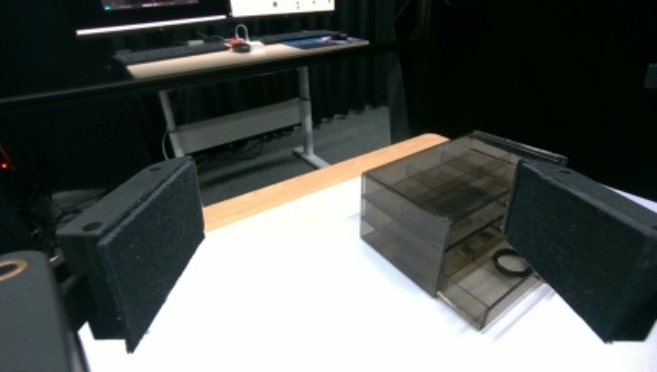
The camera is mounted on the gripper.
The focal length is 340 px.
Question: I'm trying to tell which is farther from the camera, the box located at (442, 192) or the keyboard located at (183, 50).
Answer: That would be the keyboard.

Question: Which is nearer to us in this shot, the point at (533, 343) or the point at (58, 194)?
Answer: That's the point at (533, 343).

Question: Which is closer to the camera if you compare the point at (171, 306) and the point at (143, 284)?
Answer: The point at (143, 284) is closest.

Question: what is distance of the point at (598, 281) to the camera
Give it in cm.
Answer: The point at (598, 281) sits about 7.3cm away.

